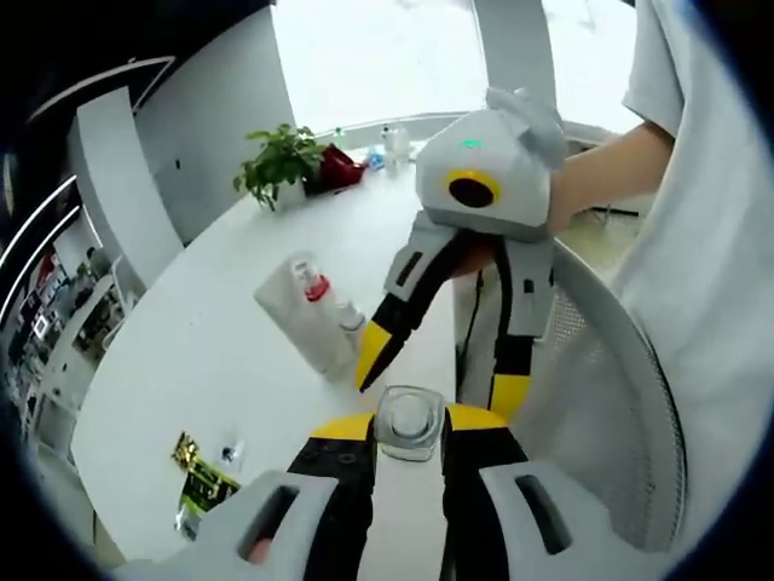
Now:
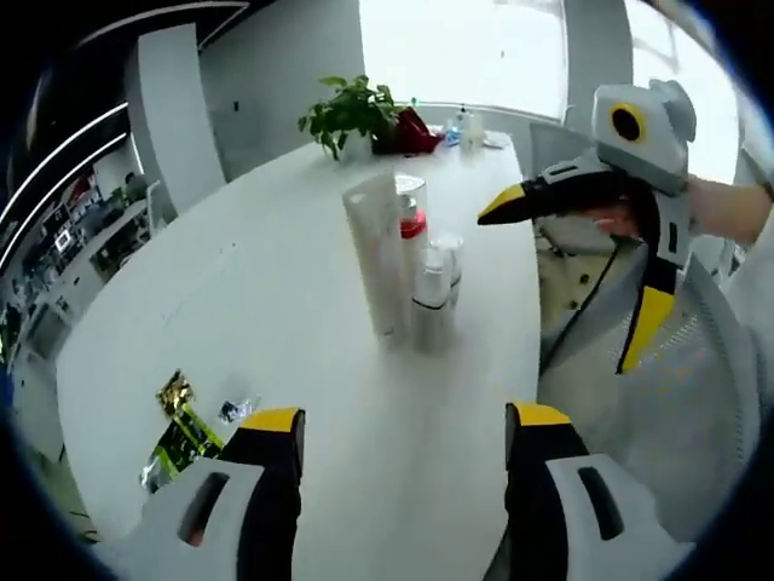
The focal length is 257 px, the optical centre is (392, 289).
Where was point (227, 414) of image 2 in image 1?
[227, 455]
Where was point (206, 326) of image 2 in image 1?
[194, 390]
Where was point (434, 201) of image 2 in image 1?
[358, 238]
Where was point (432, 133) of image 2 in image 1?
[356, 164]
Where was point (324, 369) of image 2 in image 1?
[288, 407]
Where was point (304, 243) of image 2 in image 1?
[255, 304]
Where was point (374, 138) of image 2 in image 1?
[304, 181]
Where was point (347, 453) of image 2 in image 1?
hidden
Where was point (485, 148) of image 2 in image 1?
[411, 163]
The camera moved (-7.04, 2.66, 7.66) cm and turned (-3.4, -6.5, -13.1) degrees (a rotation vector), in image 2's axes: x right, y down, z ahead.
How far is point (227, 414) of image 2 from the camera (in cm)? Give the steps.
Same point in image 1: (227, 455)
Lens distortion: too large to triangulate
Depth by eye ≈ 22.6 cm
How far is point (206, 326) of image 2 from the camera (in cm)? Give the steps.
Same point in image 1: (194, 390)
Lens distortion: too large to triangulate
Depth by eye ≈ 32.5 cm
